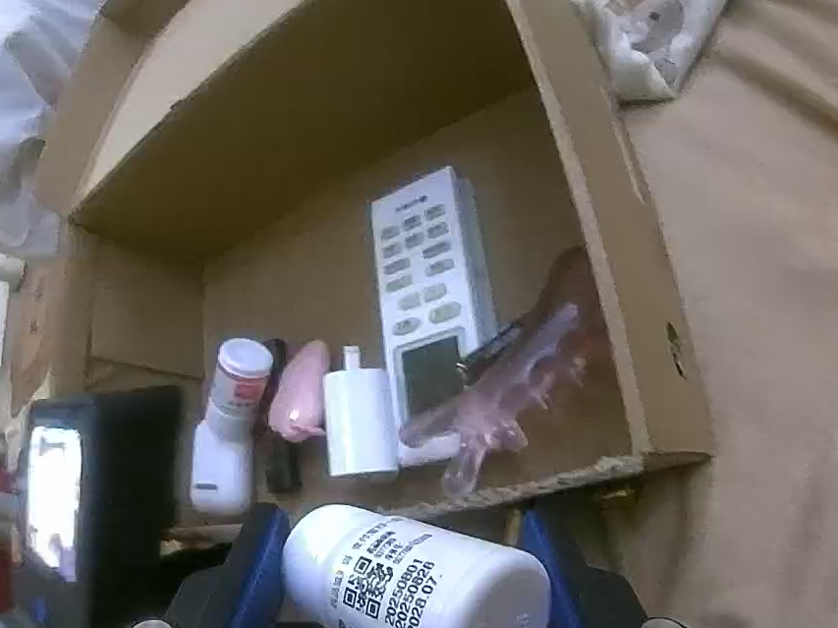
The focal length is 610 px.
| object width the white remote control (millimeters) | 48 |
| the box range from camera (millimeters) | 212 |
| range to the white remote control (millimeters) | 248 |
